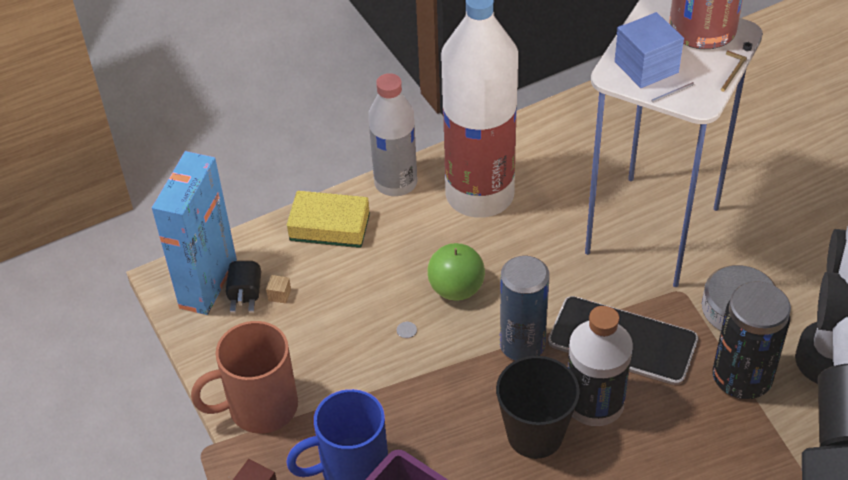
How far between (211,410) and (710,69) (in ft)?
2.15

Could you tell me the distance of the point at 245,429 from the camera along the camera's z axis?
150.4 cm

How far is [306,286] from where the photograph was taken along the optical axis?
1.64 meters

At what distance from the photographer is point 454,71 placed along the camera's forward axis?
153.4 cm

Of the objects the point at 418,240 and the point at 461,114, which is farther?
the point at 418,240

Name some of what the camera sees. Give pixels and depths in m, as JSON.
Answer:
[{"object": "cube", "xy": [278, 289], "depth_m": 1.608}, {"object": "jar", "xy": [751, 340], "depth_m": 1.426}]

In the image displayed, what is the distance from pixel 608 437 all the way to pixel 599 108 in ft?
1.18

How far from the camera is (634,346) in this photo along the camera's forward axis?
61.19 inches

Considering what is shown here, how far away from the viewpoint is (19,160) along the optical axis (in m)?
2.42

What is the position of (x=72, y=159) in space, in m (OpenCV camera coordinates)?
(-0.644, -0.147, 2.480)

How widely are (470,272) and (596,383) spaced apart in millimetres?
223

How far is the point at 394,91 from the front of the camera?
161.3 cm

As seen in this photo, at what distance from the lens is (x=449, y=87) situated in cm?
156.0

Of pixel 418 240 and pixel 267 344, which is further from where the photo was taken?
pixel 418 240

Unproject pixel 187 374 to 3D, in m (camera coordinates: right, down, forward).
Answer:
(-0.272, 0.155, 1.559)

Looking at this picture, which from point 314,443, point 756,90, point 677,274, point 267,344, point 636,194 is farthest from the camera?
point 756,90

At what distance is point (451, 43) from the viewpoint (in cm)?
153.7

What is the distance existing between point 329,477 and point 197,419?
36.54 inches
